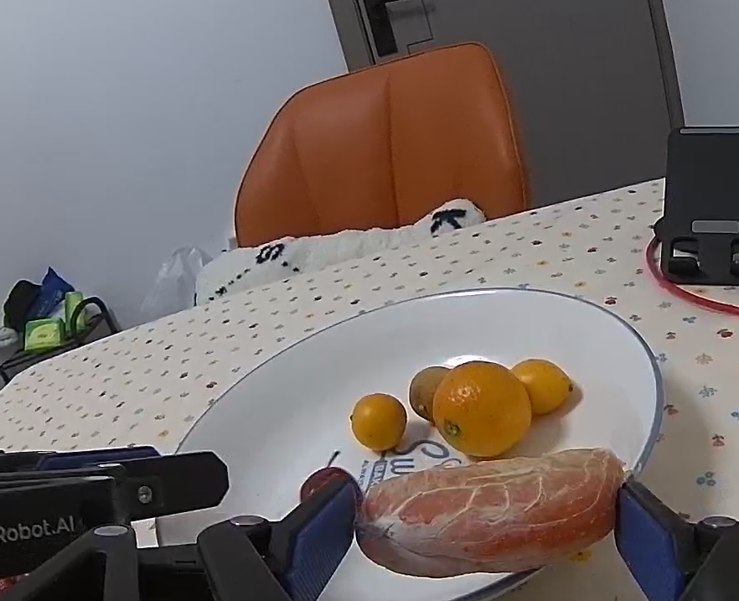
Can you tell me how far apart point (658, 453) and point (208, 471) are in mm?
166

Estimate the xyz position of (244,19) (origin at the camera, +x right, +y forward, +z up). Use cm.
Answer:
(-37.8, 161.6, 78.2)

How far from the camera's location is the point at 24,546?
122 mm

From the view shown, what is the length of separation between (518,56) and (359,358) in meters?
1.495

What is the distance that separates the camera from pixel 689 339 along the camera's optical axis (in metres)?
0.278

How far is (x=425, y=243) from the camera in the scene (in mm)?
539

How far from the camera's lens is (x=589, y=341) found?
0.828ft

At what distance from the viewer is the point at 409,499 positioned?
0.412 ft

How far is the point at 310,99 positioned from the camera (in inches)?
36.40

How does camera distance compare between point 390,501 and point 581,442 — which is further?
point 581,442

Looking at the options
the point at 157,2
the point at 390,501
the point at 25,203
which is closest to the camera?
the point at 390,501

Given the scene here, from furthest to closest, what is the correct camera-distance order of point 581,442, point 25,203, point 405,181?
1. point 25,203
2. point 405,181
3. point 581,442

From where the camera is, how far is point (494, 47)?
62.17 inches

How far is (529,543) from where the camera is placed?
11.7 centimetres

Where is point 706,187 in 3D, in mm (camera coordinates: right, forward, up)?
(203, 340, 73)

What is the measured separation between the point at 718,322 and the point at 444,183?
545 millimetres

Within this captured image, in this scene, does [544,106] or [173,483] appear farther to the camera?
[544,106]

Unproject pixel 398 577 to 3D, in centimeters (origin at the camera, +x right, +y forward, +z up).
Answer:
(0.8, 20.4, -9.6)

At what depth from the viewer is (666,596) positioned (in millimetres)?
86

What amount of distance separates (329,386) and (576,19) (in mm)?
1562

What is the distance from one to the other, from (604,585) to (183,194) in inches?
71.71

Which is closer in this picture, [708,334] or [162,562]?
[162,562]

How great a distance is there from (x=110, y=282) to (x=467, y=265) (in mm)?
1767
